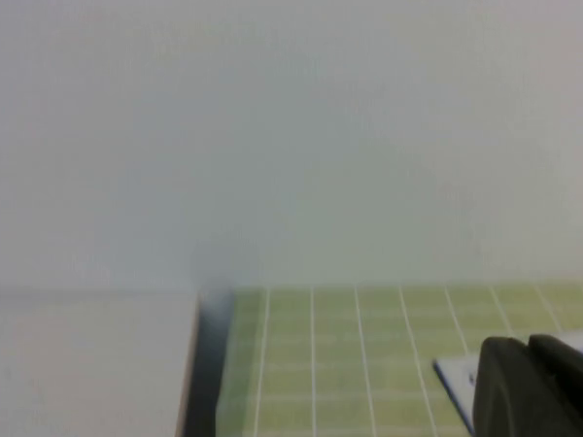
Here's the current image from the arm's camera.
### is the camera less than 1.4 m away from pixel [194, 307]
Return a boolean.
True

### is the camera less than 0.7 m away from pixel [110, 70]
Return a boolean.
True

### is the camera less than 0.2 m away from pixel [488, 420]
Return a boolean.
True

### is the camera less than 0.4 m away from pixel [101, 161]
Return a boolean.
False

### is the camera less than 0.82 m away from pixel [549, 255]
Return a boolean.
True

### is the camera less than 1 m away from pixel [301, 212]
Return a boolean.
True

